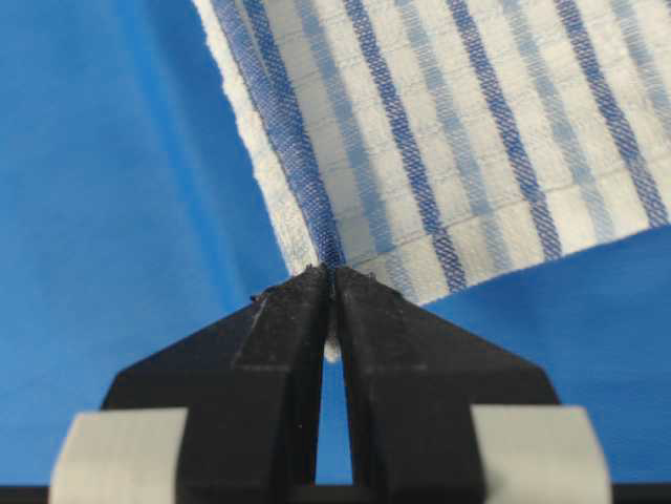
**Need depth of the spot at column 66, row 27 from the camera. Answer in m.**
The camera is 0.224 metres from the spot at column 66, row 27.

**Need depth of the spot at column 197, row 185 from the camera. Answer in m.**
The camera is 0.209 metres from the spot at column 197, row 185.

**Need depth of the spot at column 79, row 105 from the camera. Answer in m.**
The camera is 0.222 metres from the spot at column 79, row 105.

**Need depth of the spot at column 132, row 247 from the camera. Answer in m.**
The camera is 0.217 metres from the spot at column 132, row 247.

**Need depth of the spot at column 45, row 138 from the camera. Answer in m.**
The camera is 0.226 metres from the spot at column 45, row 138.

